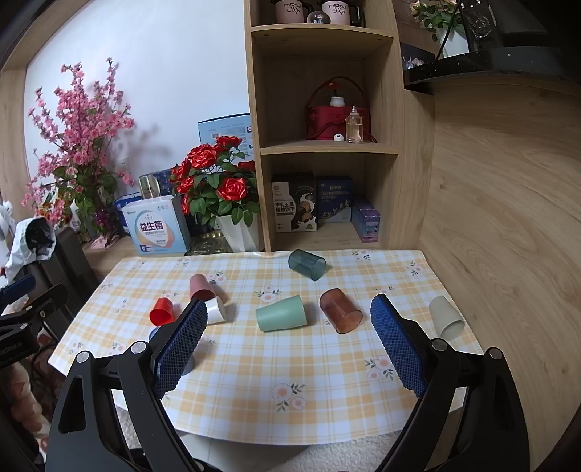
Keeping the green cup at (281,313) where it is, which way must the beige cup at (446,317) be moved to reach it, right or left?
left
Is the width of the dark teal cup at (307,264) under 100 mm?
yep
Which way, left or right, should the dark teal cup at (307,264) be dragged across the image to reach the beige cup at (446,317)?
right
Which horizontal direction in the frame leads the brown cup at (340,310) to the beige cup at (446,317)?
right
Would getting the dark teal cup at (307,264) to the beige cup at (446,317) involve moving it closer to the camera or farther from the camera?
closer
